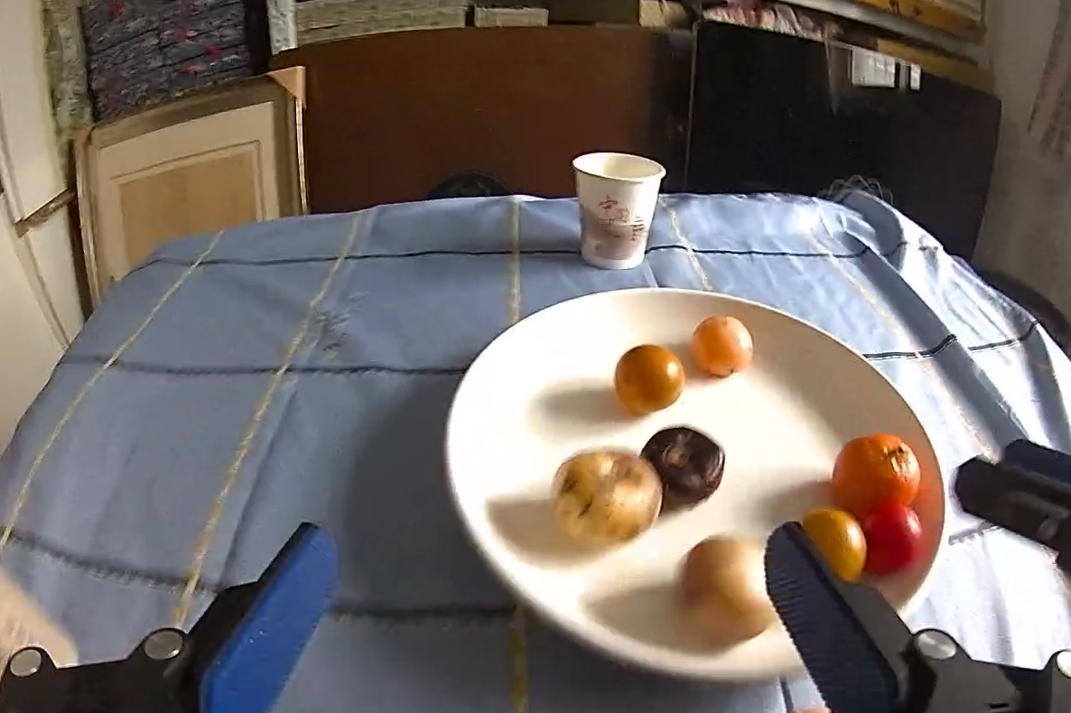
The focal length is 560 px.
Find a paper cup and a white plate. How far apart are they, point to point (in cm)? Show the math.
Paper cup: pixel (616, 208), depth ≈ 42.0 cm
White plate: pixel (522, 362), depth ≈ 30.9 cm
Gap across the image ≈ 14.1 cm
Depth gap = 42.0 - 30.9 = 11.1 cm
Total distance = sqrt(gap across the image^2 + depth gap^2) = sqrt(14.1^2 + 11.1^2) = 17.9 cm
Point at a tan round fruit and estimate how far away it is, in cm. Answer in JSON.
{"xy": [724, 589], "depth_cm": 18.9}
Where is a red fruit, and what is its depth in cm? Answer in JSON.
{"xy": [894, 538], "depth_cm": 20.4}
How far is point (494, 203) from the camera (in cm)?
54.7
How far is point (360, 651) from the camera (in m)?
0.20
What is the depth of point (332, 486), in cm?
26.9
